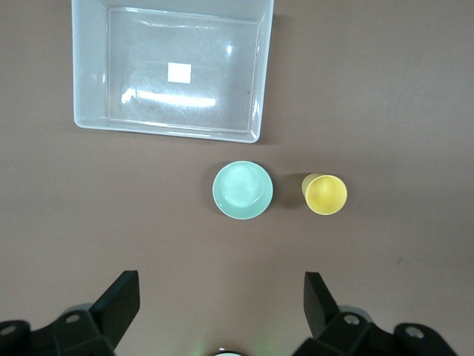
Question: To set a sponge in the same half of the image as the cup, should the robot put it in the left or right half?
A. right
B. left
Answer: A

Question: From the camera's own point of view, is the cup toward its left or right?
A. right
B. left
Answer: A

